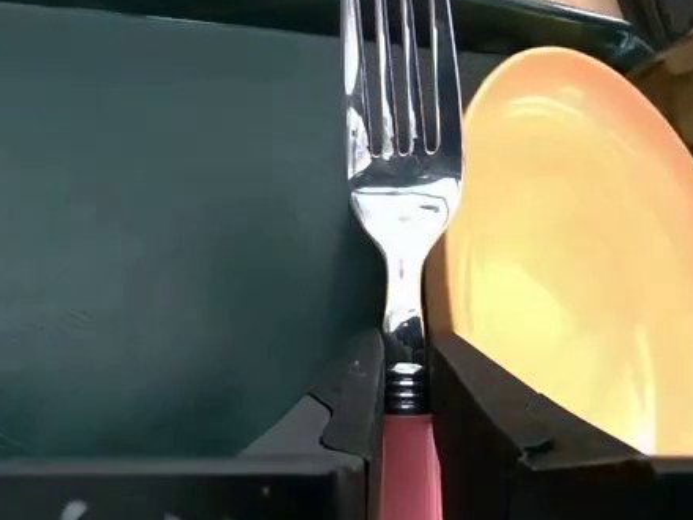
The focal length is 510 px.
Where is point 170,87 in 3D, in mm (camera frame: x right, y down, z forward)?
(-50, -49, 147)

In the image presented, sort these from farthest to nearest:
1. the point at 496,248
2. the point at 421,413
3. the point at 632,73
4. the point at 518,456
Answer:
1. the point at 632,73
2. the point at 496,248
3. the point at 421,413
4. the point at 518,456

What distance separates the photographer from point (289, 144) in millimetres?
165

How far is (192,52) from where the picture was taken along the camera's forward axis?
0.154 metres

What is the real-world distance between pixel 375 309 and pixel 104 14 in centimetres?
11.6

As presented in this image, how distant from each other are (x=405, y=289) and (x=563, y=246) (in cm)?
16.5

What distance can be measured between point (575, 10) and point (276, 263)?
234 millimetres

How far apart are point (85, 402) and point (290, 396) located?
0.052m

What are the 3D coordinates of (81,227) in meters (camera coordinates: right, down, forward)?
(-0.064, -0.008, 0.124)

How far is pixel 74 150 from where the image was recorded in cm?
12.7

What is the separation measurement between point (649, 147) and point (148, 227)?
258 millimetres

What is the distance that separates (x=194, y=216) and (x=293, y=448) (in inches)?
3.74

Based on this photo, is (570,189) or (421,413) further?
(570,189)

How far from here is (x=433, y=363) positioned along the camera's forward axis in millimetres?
87

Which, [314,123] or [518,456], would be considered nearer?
[518,456]

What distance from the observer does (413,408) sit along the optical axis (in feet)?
0.309

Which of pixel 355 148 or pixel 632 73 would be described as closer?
pixel 355 148

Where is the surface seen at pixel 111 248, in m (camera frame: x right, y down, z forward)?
(-0.058, -0.003, 0.126)

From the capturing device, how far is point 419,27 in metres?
0.113

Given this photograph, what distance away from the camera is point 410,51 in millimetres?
111

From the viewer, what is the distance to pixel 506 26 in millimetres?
246

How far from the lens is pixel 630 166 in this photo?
0.268 metres

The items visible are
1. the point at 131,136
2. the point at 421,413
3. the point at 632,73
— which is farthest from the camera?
the point at 632,73
